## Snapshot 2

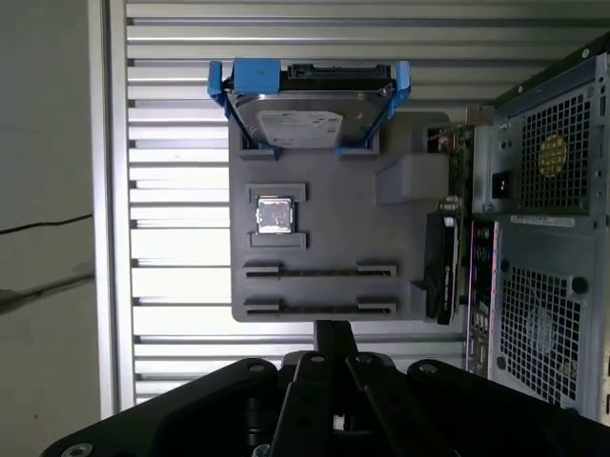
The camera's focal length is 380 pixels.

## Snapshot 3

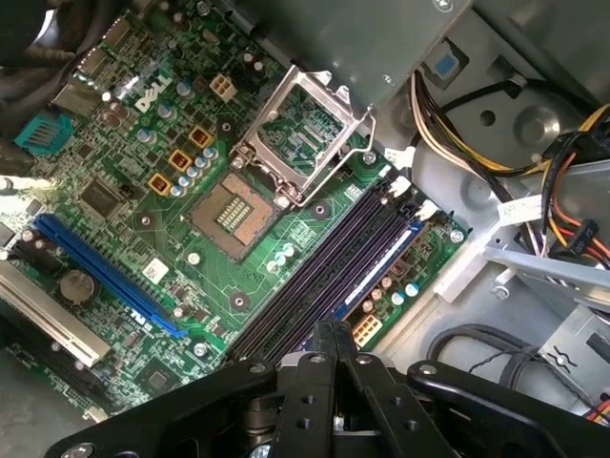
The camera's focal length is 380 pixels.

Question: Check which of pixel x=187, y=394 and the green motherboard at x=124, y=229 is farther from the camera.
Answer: The green motherboard at x=124, y=229.

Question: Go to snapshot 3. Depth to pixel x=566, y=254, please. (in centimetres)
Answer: Around 20.8 cm.

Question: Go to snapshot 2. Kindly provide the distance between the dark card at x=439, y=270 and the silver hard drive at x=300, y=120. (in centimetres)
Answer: Around 16.4 cm.

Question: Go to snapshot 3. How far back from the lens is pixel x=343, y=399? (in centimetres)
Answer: Around 12.1 cm.

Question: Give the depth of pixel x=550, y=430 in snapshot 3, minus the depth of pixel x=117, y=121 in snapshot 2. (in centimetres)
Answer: -28.7 cm.

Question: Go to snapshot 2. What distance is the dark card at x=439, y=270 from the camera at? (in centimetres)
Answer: Around 30.9 cm.

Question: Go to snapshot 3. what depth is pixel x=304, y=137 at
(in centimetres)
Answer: Around 22.5 cm.

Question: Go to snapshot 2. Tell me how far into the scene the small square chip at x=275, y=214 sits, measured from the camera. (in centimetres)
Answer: Around 35.5 cm.

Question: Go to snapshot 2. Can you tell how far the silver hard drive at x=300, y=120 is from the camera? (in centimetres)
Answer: Around 26.4 cm.

